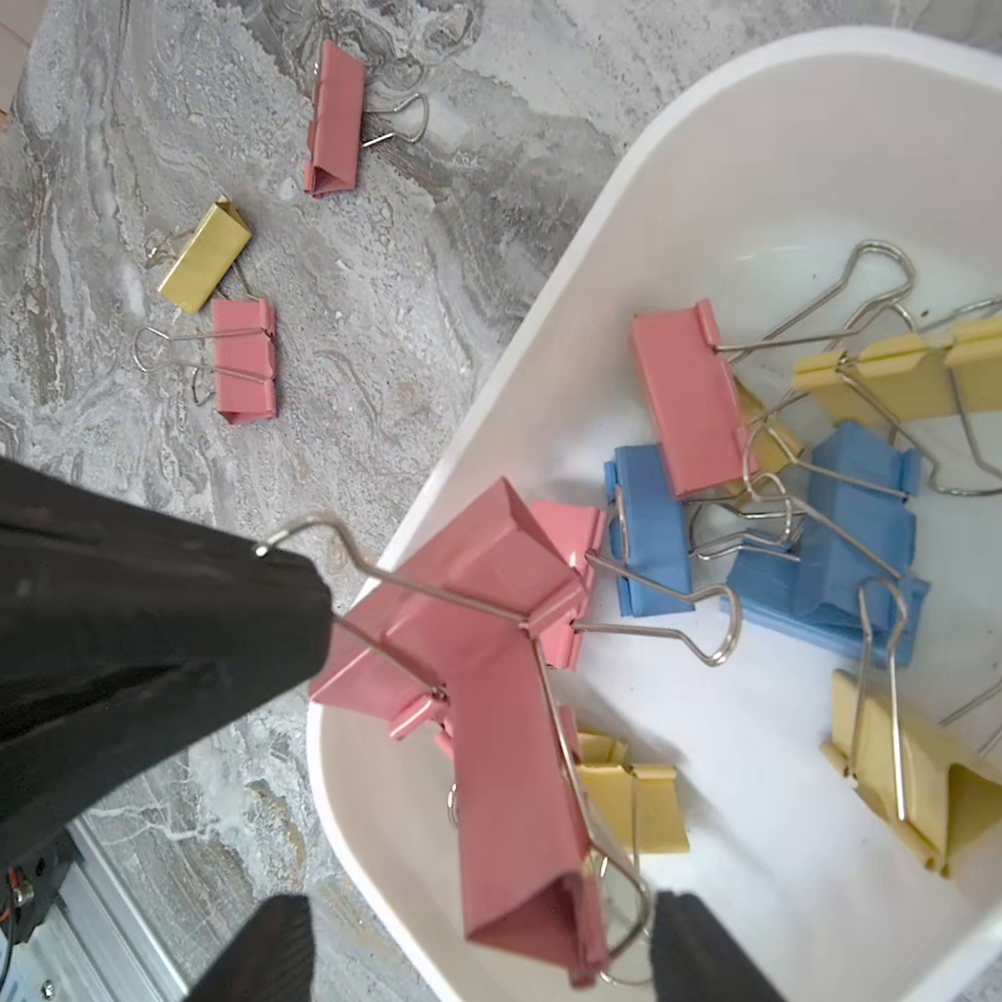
1. Slicing the image top to bottom at a point between the yellow binder clip located at (933, 787) and the pink clip located at (685, 378), would the yellow binder clip located at (933, 787) be in the right or left half?
right
2. Is this statement true or false: the yellow binder clip located at (933, 787) is not to the right of the pink clip located at (685, 378)?
false
